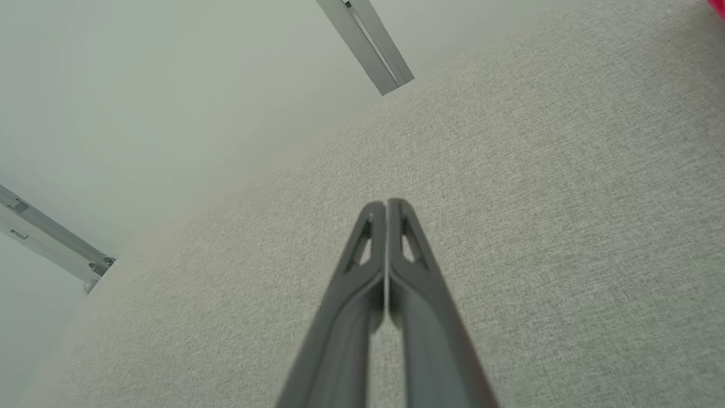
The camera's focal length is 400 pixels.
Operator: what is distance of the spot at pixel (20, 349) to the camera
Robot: roughly 104.0 cm
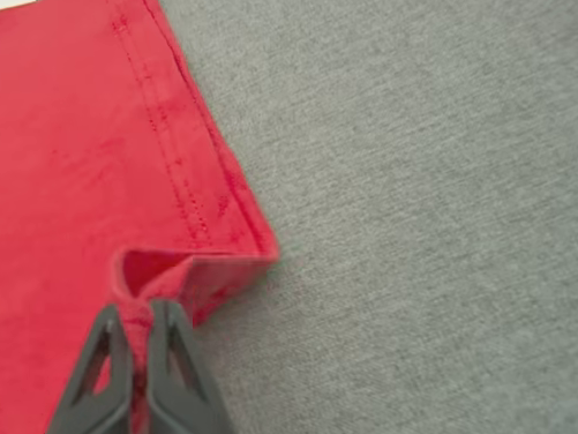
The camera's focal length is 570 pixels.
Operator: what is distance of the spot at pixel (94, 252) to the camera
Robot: roughly 17.9 cm
